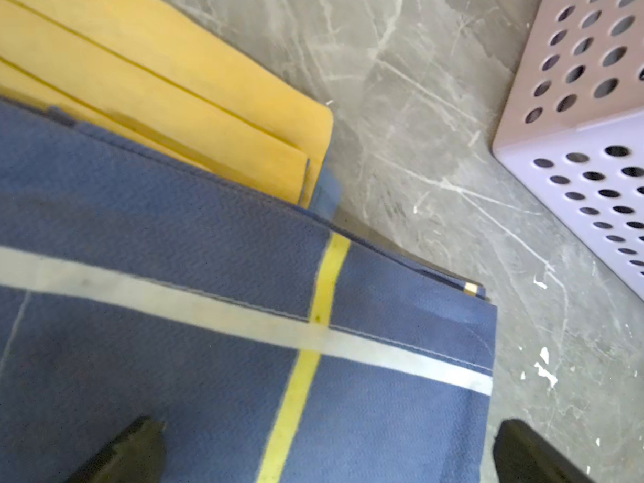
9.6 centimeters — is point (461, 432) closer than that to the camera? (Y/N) N
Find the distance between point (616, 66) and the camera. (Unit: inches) roughly 5.3 inches
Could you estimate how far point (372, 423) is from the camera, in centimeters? roughly 13.4 centimeters
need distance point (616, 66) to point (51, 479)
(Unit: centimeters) roughly 22.2 centimeters
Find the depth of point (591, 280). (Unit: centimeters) roughly 22.8 centimeters
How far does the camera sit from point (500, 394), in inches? roughly 7.4 inches
